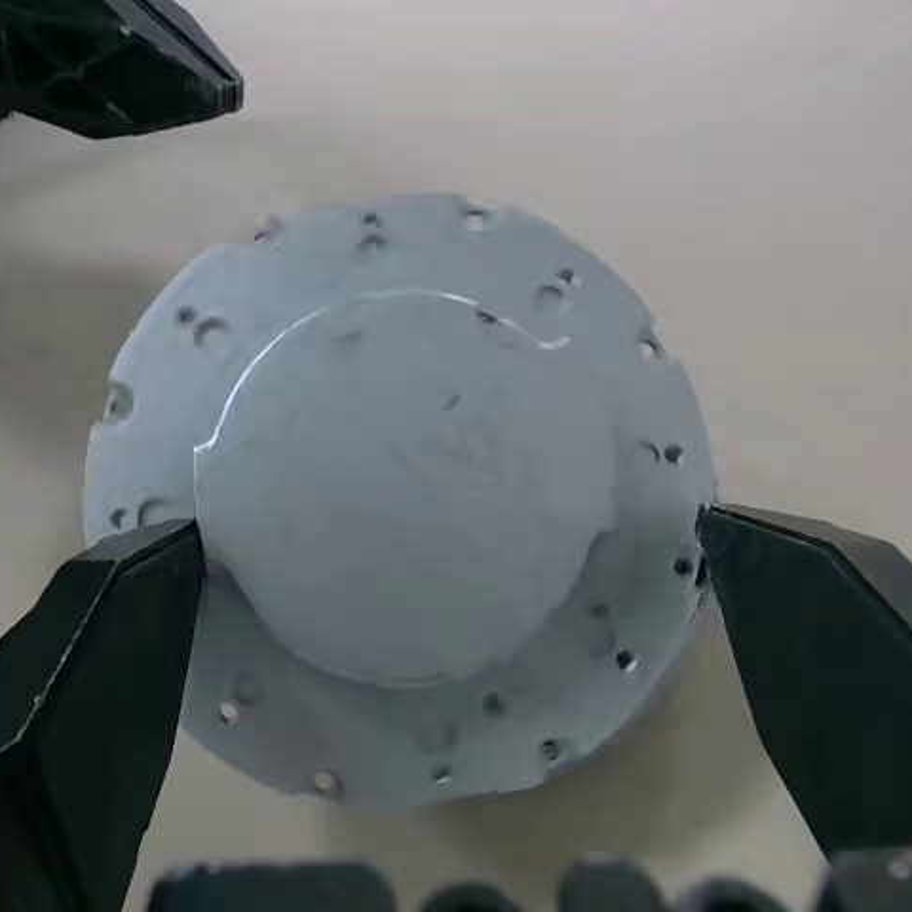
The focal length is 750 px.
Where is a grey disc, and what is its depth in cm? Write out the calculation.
Pixel: (424, 428)
Opposite edges: (268, 226), (551, 776)
Span in the image = √((551 − 268)² + (776 − 226)²) = 619 px
Physical span ≈ 8.1 cm
Depth = focal length × physical span / span in the image = 750 × 8.1 / 619 = 9.8 cm
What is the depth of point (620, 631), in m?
0.096
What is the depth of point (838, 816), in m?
0.071
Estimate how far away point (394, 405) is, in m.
0.093
